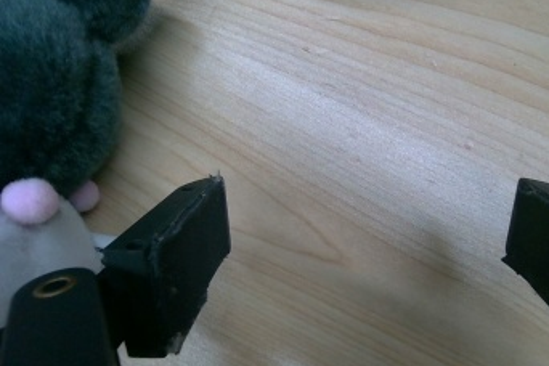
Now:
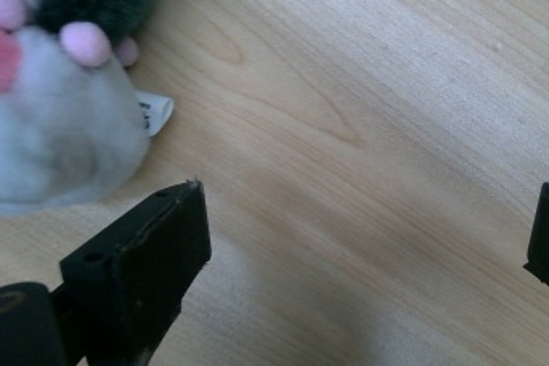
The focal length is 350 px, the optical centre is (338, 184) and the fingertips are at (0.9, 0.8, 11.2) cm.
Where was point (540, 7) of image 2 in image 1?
[501, 104]
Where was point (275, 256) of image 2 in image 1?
out of view
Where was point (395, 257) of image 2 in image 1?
out of view
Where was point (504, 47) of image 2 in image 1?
[476, 144]
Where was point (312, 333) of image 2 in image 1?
out of view
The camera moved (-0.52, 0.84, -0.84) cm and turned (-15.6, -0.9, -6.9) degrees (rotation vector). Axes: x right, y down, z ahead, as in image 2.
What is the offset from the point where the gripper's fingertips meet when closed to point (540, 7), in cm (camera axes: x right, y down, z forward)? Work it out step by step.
Same point in image 1: (501, 104)
Lens distortion: small, but the shift is too small to rely on once the turn is undone
Estimated depth ≈ 12.6 cm
Right of the camera = (x - centre x) × depth / focal length = (540 - 338) × 12.6 / 350 = 7.3 cm
Down from the camera = (y - centre y) × depth / focal length = (7 - 184) × 12.6 / 350 = -6.4 cm
From the fingertips = (right, down, depth) - fingertips = (7.3, -6.4, 12.6) - (0.9, 0.8, 11.2) = (6.4, -7.2, 1.4) cm
If I closed now, would that point be between the fingertips? no
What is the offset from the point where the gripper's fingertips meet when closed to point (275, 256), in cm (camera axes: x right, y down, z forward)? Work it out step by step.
Same point in image 1: out of view, so can't triangulate
Estimated depth ≈ 12.4 cm
Right of the camera = (x - centre x) × depth / focal length = (275 - 338) × 12.4 / 350 = -2.2 cm
Down from the camera = (y - centre y) × depth / focal length = (256 - 184) × 12.4 / 350 = 2.6 cm
From the fingertips = (right, down, depth) - fingertips = (-2.2, 2.6, 12.4) - (0.9, 0.8, 11.2) = (-3.1, 1.8, 1.2) cm
If I closed now, would that point be between the fingertips? no
